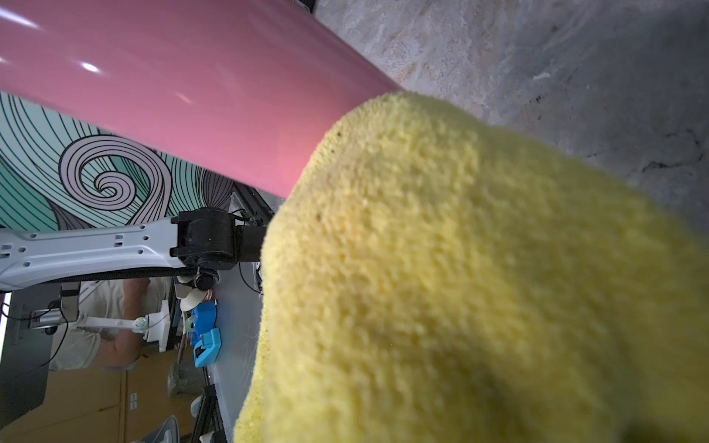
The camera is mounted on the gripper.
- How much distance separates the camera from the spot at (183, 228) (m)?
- about 0.371 m
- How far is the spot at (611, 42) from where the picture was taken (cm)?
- about 16.9 cm
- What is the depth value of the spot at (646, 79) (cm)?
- about 15.6 cm
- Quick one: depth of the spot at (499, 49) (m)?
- about 0.221 m
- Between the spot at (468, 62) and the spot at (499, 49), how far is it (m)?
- about 0.028 m
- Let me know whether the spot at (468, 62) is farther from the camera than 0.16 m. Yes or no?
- yes
